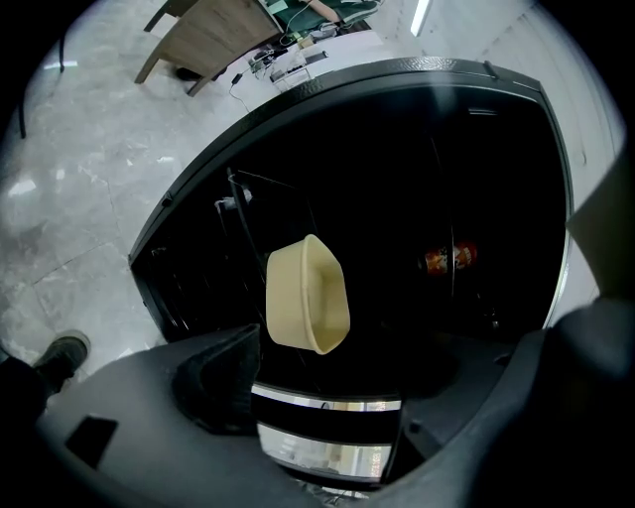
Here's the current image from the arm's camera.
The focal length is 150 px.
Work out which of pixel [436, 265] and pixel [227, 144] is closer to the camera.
Pixel [227, 144].

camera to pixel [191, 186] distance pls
13.2 centimeters.

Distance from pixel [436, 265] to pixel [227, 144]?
37.5 centimeters.

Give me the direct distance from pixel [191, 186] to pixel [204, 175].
2.6 centimeters.

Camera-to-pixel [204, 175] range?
12.5 centimeters.

